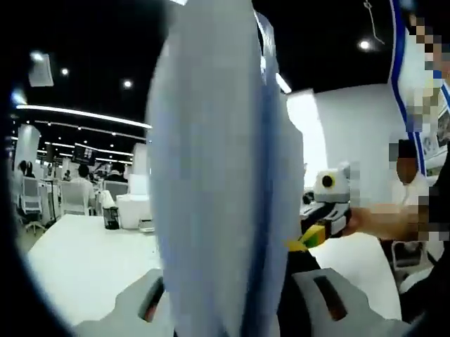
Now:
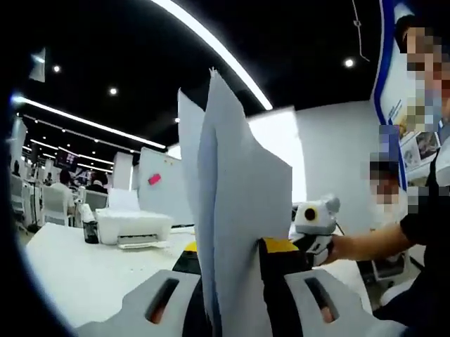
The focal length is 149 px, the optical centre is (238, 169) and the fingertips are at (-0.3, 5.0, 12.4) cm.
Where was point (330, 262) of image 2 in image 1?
[348, 234]
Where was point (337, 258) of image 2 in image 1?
[355, 229]
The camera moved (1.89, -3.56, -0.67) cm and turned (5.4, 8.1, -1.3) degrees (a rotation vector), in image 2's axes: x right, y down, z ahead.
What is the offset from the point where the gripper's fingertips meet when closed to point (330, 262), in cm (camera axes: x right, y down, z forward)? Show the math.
In image 1: (348, 234)
Lens distortion: too large to triangulate
Estimated depth ≈ 21.7 cm
Right of the camera ≈ 19.0 cm
Down from the camera ≈ 19.3 cm
Offset = (right, down, depth) − fingertips = (19.0, 19.3, 21.7) − (-0.3, 5.0, 12.4) = (19.3, 14.3, 9.3) cm
Between the fingers? no
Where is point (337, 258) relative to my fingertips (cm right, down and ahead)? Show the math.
In image 1: (355, 229)
Lens distortion: too large to triangulate
Estimated depth ≈ 21.5 cm
Right of the camera ≈ 20.6 cm
Down from the camera ≈ 18.5 cm
Offset = (right, down, depth) − fingertips = (20.6, 18.5, 21.5) − (-0.3, 5.0, 12.4) = (20.9, 13.5, 9.1) cm
Between the fingers? no
